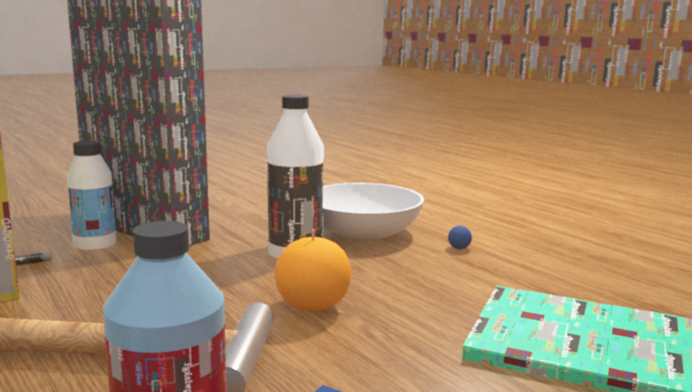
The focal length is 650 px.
90 inches — is the bowl at 369,202 closer than that to the camera?

yep

How much distance separates the camera from the spot at 541,360? Answer in a sentence.

The spot at 541,360 has a depth from the camera of 19.9 inches.

Checking: how far is the spot at 607,376 from my camera right now? Answer in a sentence.

In camera coordinates, the spot at 607,376 has a depth of 19.1 inches.

What depth does the camera see the spot at 10,319 at? Answer in a sentence.

From where the picture was taken, the spot at 10,319 is about 20.7 inches away.

What is the depth value of the bottle at 90,198? Answer in a sentence.

The depth of the bottle at 90,198 is 29.6 inches.

Which is closer to where the photo was taken from, the spot at 665,334 or the spot at 12,133? Answer in a sentence.

From the camera's viewpoint, the closer of the spot at 665,334 and the spot at 12,133 is the spot at 665,334.

Depth of the spot at 514,269 from the viewer? Answer in a sentence.

The camera sees the spot at 514,269 at a depth of 28.6 inches.

Calculate the distance from the spot at 10,319 to the bottle at 90,198. Answer in a sentence.

The bottle at 90,198 lies at a distance from the spot at 10,319 of about 9.7 inches.

